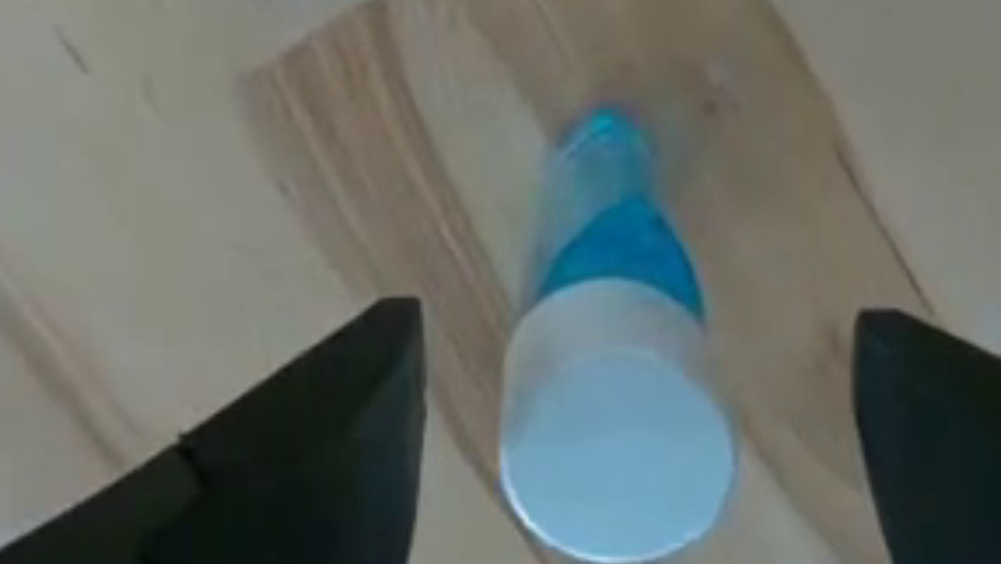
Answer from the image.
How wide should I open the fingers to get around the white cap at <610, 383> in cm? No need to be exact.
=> 2 cm
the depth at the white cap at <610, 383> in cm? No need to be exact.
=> 11 cm
